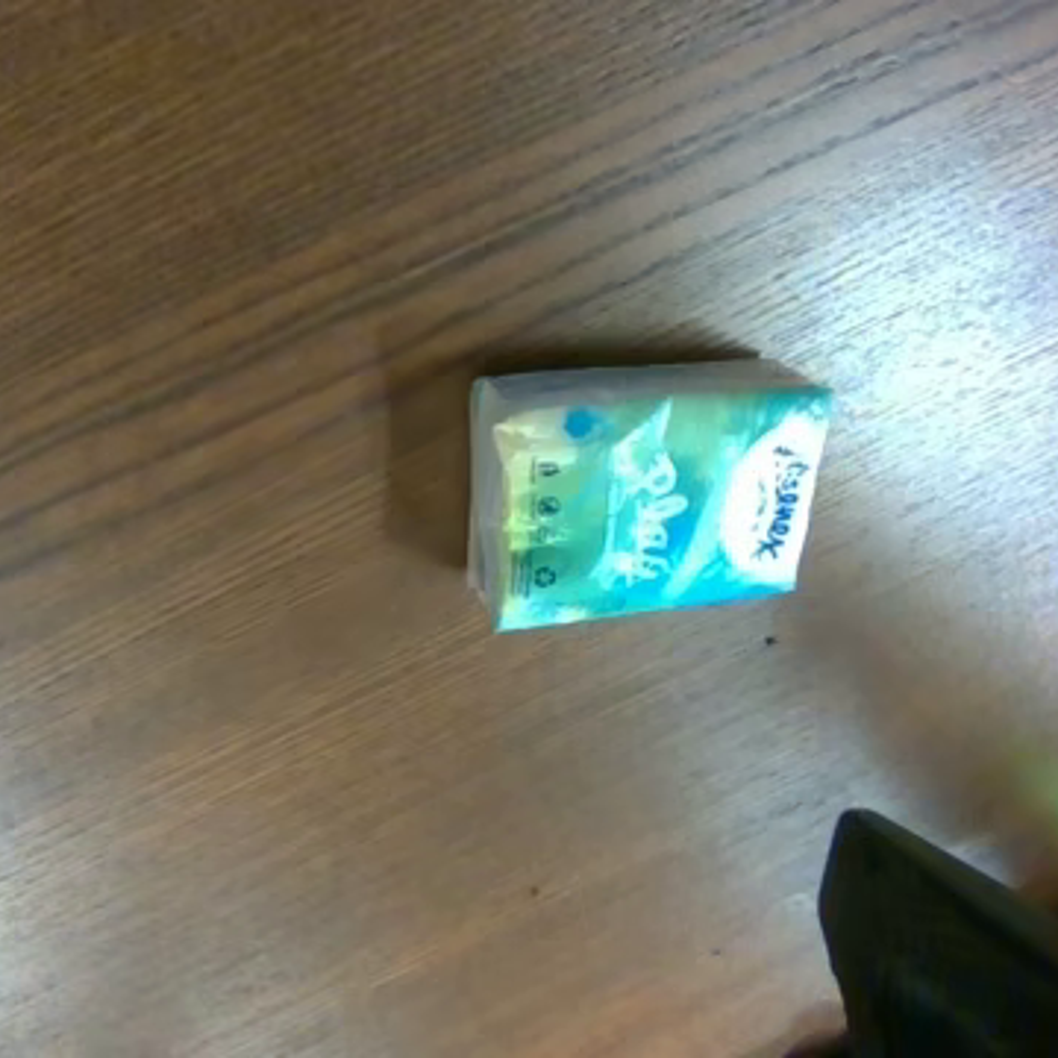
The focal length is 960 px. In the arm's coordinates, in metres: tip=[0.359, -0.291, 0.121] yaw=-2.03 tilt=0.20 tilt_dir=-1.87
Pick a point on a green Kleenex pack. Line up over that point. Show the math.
Green Kleenex pack: at (642, 465)
Where the gripper would land: (277, 447)
Gap right in the image ≈ 0.073 m
Gap up in the image ≈ 0.001 m
Image right, in the arm's axes = (cos(yaw), sin(yaw)) = (cos(-2.03), sin(-2.03)) = (-0.443, -0.896)
Image up, in the arm's axes = (-sin(yaw), cos(yaw)) = (0.896, -0.443)
Move = gap right × image right + gap up × image up = 0.073 × (-0.443, -0.896) + 0.001 × (0.896, -0.443) = (-0.031, -0.066) m
New position = tip + move = (0.359, -0.291) + (-0.031, -0.066) = (0.328, -0.357) m
Distance to move = √((-0.031)² + (-0.066)²) = 0.073 m
Lined up before moving (within 0.02 m)? 0.073 ≥ 0.02, so no
